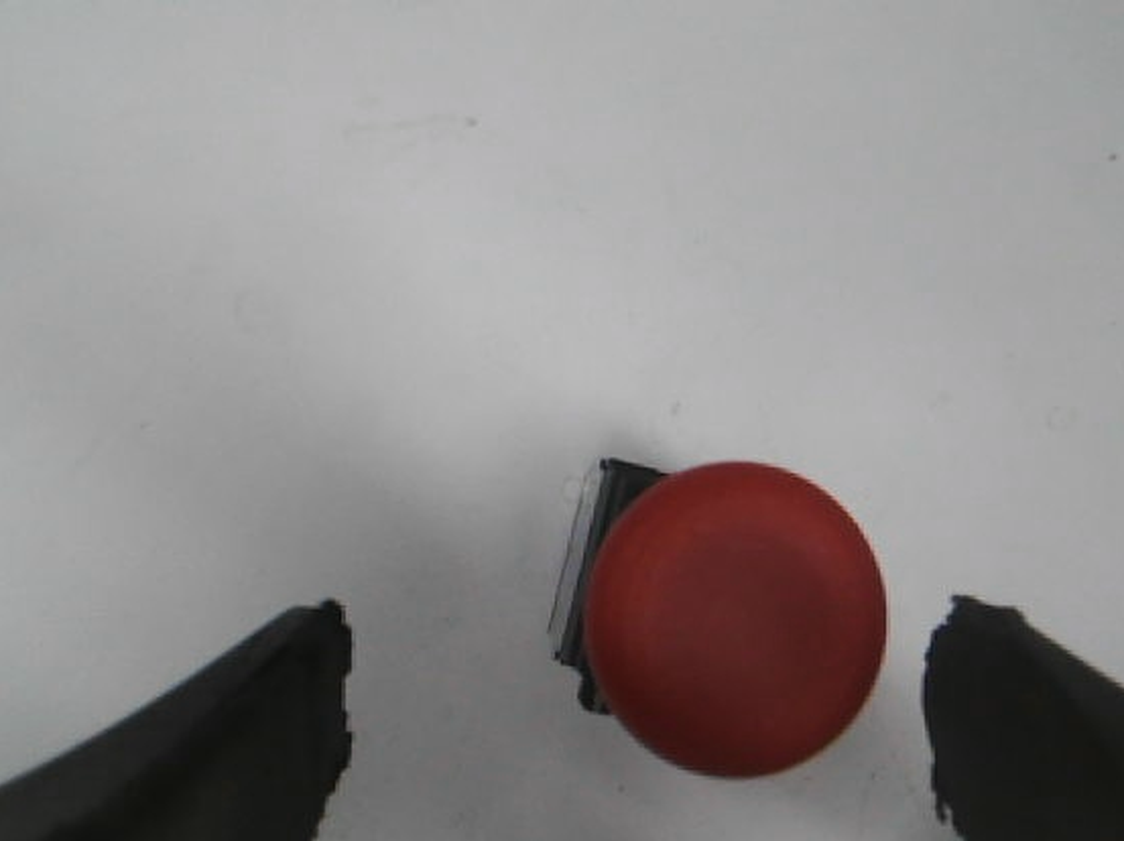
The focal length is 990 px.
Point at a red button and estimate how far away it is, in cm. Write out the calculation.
Location: (736, 616)
Endpoints: (690, 770), (751, 464)
Size in pixels = √((751 − 690)² + (770 − 464)²) = 312 px
Real size ≈ 3.9 cm
Depth = focal length × real size / size in pixels = 990 × 3.9 / 312 = 12.4 cm
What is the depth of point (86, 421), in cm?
18.1
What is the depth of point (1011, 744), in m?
0.097
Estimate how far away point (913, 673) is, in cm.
20.8
